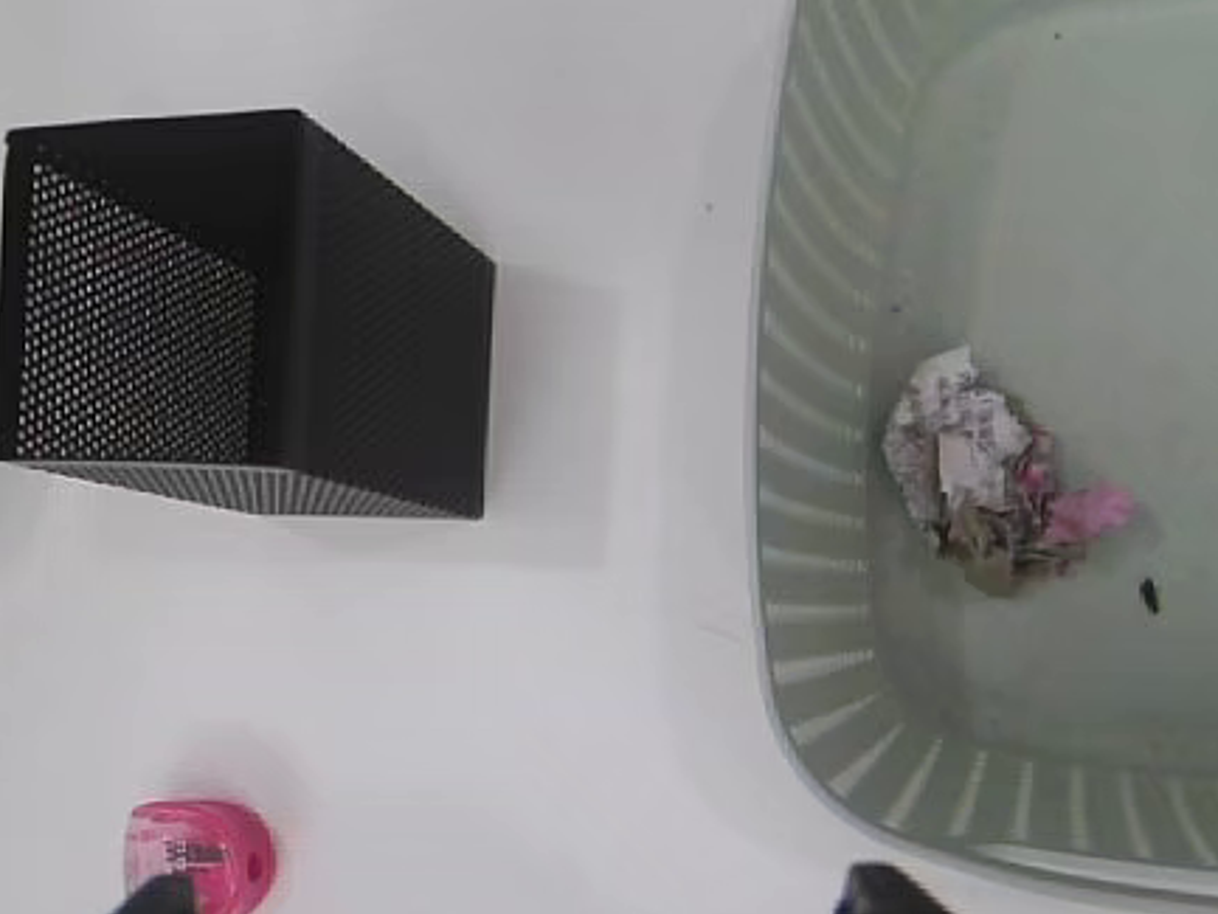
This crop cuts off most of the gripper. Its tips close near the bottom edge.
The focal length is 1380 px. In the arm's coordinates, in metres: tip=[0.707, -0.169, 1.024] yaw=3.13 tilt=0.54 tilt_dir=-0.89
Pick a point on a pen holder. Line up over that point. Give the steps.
Pen holder: at (243, 327)
Spot straight below the gripper: (766, 741)
Gap right in the picture ~ -0.160 m
Gap up in the picture ~ 0.102 m
Picture right, in the arm's axes = (cos(yaw), sin(yaw)) = (cos(3.13), sin(3.13)) = (-1.000, 0.012)
Picture up, in the arm's axes = (-sin(yaw), cos(yaw)) = (-0.012, -1.000)
Move = gap right * picture right + gap up * picture up = -0.160 * (-1.000, 0.012) + 0.102 * (-0.012, -1.000) = (0.159, -0.104) m
Target = tip + move = (0.707, -0.169) + (0.159, -0.104) = (0.866, -0.273) m
Distance to move = sqrt(0.159**2 + (-0.104)**2) = 0.190 m
Already lined up (within 0.02 m)? 0.190 >= 0.02, so no
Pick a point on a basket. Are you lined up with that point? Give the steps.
Basket: at (1106, 195)
Spot straight below the gripper: (766, 741)
Gap right in the picture ~ 0.063 m
Gap up in the picture ~ 0.120 m
Picture right, in the arm's axes = (cos(yaw), sin(yaw)) = (cos(3.13), sin(3.13)) = (-1.000, 0.012)
Picture up, in the arm's axes = (-sin(yaw), cos(yaw)) = (-0.012, -1.000)
Move = gap right * picture right + gap up * picture up = 0.063 * (-1.000, 0.012) + 0.120 * (-0.012, -1.000) = (-0.064, -0.119) m
Target = tip + move = (0.707, -0.169) + (-0.064, -0.119) = (0.643, -0.288) m
Distance to move = sqrt((-0.064)**2 + (-0.119)**2) = 0.135 m
Lined up (within 0.02 m)? 0.135 >= 0.02, so no
